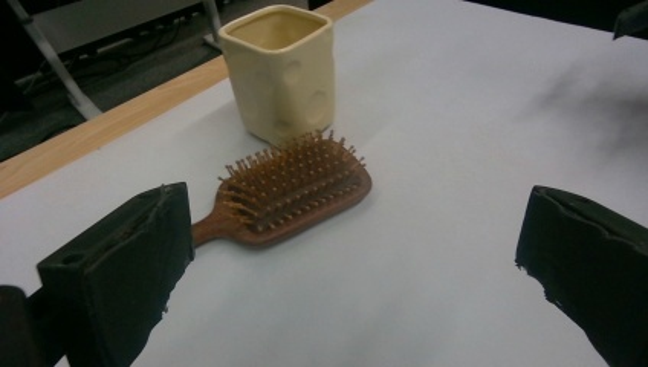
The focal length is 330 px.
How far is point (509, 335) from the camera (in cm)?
21.7
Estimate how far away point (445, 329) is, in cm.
22.2
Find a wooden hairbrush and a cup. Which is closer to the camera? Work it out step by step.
Wooden hairbrush: at (289, 187), depth ≈ 26.7 cm
Cup: at (266, 35), depth ≈ 33.0 cm
Compare the depths: 26.7 < 33.0
Closer to the camera: wooden hairbrush
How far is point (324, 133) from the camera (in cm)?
36.0
